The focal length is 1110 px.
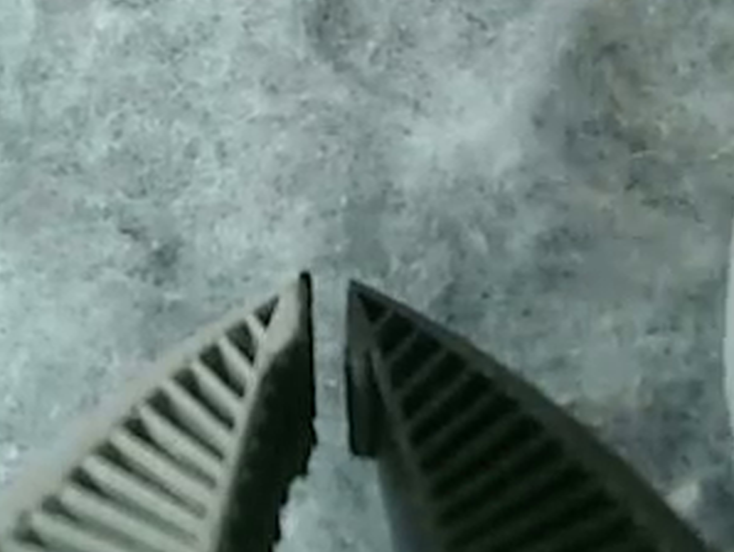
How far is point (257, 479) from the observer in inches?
4.21

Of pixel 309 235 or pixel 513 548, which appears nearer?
pixel 513 548

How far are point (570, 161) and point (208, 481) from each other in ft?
0.24

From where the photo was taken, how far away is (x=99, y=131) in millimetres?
159

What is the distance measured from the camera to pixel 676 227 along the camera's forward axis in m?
0.15

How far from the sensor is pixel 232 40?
0.16 metres

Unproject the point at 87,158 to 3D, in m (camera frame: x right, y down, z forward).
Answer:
(-0.039, -0.017, 0.158)

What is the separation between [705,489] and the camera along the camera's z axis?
14.2 centimetres

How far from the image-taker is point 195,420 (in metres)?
0.11

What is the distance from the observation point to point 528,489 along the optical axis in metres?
0.10

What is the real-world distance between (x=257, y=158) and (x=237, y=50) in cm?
1.6

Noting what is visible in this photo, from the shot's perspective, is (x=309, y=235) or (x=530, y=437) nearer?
(x=530, y=437)

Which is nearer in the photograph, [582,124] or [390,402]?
[390,402]

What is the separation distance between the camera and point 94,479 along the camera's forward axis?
0.10m

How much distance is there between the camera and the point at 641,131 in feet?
0.49

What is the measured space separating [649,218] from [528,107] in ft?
0.07

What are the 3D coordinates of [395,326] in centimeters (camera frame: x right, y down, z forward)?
(0.3, 0.6, 12.8)

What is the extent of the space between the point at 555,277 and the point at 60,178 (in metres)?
0.07

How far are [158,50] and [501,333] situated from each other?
6.3 cm

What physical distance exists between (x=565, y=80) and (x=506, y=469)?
0.07 meters

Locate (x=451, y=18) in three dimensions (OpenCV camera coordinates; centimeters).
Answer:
(1.2, -3.7, 15.5)
